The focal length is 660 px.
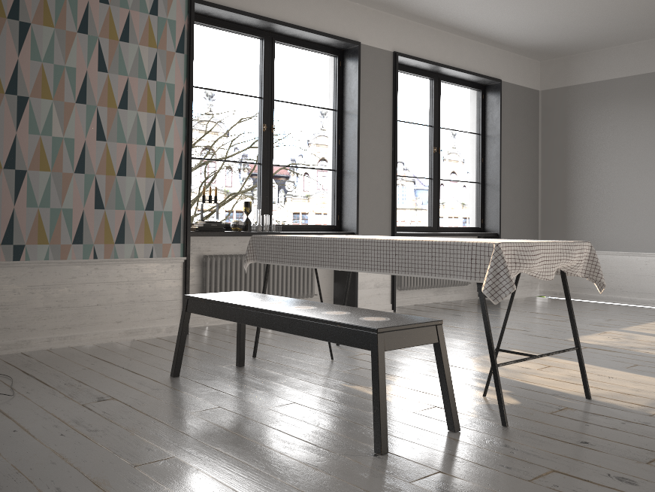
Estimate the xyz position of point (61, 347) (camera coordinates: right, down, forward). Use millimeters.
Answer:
(-1805, 682, 4609)

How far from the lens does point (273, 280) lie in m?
6.03

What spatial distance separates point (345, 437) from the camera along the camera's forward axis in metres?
2.71

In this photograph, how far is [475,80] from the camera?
25.3 feet

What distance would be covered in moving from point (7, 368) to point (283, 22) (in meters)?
3.49

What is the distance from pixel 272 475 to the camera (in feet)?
7.56

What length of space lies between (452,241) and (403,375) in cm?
114

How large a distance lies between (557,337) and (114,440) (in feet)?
12.0

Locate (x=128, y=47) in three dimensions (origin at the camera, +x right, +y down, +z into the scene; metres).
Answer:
(-1.46, -1.46, 4.86)

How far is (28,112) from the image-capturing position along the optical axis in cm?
443

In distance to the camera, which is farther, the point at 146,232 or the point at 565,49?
the point at 565,49

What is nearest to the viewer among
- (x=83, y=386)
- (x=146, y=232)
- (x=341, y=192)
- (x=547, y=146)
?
(x=83, y=386)

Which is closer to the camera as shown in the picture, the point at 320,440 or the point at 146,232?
the point at 320,440

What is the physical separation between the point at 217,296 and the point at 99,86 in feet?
6.67

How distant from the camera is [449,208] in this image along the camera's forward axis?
181ft

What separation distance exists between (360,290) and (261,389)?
302cm

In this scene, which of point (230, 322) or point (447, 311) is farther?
point (447, 311)

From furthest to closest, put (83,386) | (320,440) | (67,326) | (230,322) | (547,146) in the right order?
1. (547,146)
2. (230,322)
3. (67,326)
4. (83,386)
5. (320,440)

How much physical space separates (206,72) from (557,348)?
38.2m

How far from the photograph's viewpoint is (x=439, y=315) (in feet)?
21.1

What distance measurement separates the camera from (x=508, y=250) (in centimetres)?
287

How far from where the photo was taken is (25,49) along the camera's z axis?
4405 millimetres

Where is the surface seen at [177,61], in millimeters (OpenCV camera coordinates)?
(-1160, -1429, 5113)
